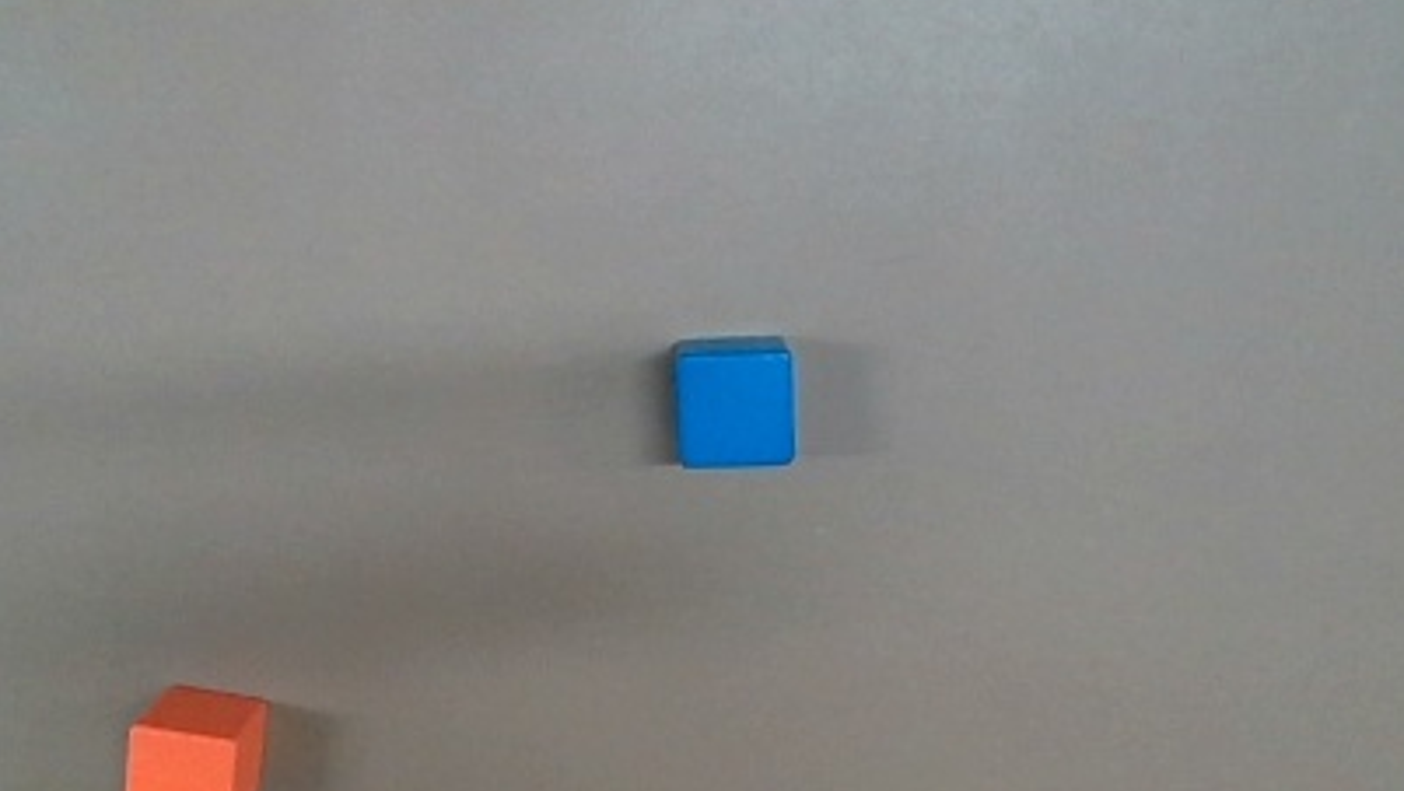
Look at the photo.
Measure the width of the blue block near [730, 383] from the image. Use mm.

49 millimeters.

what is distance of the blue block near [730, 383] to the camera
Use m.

0.576 meters.

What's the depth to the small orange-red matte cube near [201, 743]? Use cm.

61.6 centimeters.

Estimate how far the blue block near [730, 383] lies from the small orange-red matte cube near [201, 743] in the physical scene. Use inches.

11.5 inches.

